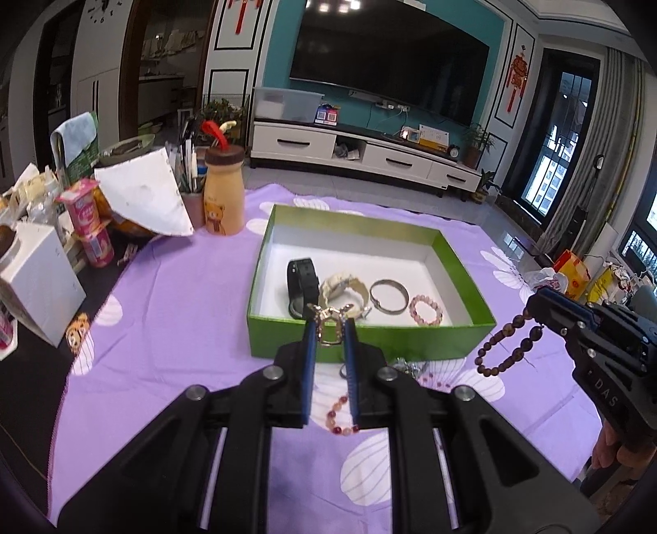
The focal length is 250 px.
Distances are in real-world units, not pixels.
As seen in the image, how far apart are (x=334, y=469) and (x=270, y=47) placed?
2.278 m

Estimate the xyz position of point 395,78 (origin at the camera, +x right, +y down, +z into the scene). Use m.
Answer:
(0.554, -1.500, 1.631)

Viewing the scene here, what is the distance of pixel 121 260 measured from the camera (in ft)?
0.978

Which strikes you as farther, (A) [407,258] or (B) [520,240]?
(B) [520,240]

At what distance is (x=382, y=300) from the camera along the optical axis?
0.351 m

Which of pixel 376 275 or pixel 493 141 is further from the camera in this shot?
pixel 493 141

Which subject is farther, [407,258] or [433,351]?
[407,258]

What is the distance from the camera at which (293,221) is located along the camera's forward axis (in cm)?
37.8

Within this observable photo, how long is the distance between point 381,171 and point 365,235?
1697 mm

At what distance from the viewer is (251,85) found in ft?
5.214

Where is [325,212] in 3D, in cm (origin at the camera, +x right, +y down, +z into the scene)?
(-0.4, -7.1, 37.2)

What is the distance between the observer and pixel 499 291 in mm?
426

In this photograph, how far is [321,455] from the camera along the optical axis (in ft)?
0.587

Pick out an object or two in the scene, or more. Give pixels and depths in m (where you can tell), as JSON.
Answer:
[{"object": "black watch band", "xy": [301, 282]}, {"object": "cream watch", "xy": [344, 287], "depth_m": 0.329}, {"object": "pink bead bracelet", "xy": [426, 310]}, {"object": "green box", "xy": [370, 339]}, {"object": "white carton", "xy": [37, 282]}, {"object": "silver trinket", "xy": [404, 364], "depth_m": 0.252}]

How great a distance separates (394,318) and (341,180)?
1.714 metres

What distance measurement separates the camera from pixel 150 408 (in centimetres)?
16.8

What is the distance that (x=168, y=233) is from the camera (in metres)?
0.308

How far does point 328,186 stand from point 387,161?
0.537 meters
